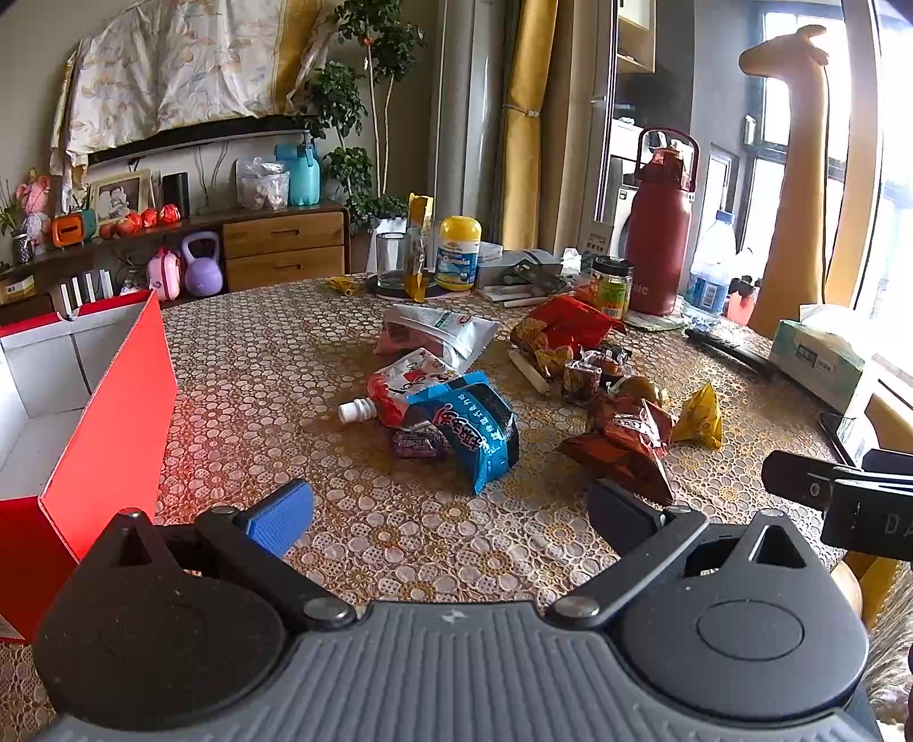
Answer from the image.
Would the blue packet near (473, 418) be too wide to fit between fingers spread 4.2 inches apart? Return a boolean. false
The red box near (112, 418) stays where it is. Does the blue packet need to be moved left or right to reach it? left
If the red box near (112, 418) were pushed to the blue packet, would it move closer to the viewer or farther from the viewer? farther
